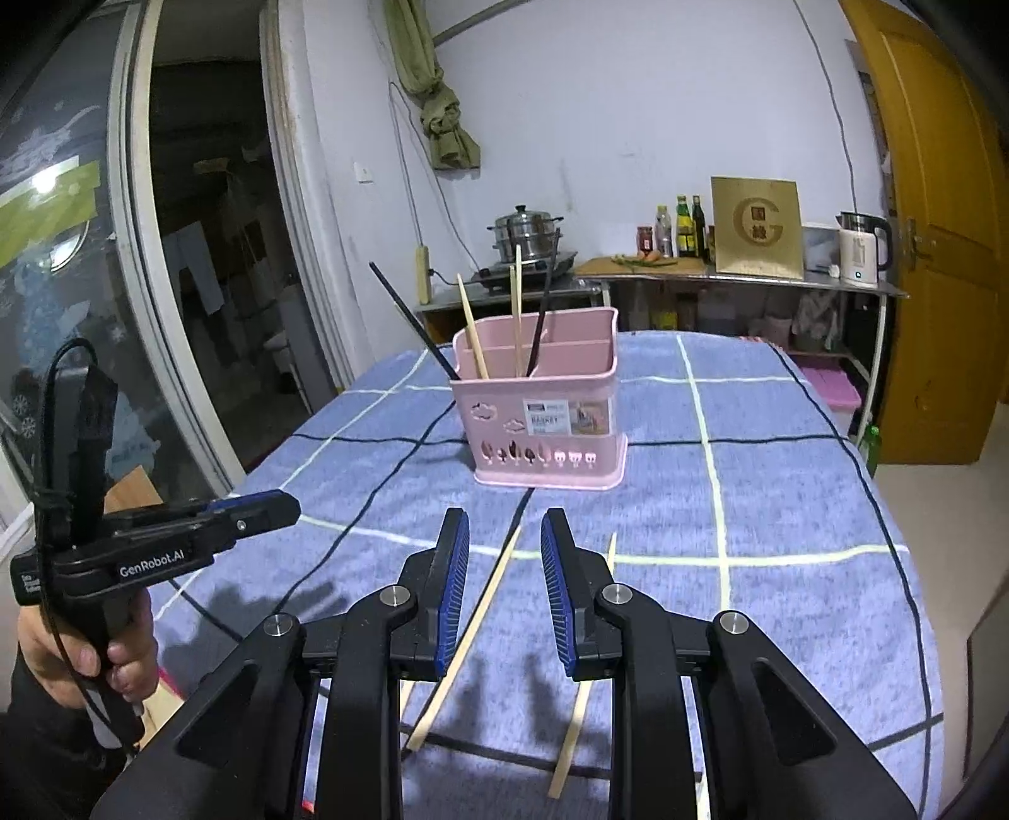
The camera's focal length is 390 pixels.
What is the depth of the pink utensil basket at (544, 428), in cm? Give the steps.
Actual size: about 13.9 cm
Edge pixels: (458, 409), (615, 397)
Apparent size = sqrt((615 - 458)^2 + (409 - 397)^2) = 157 px
Depth = focal length * actual size / apparent size = 390 * 13.9 / 157 = 34.5 cm
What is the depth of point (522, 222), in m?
1.31
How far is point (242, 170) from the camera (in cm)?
203.1
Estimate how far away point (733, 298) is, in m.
1.28
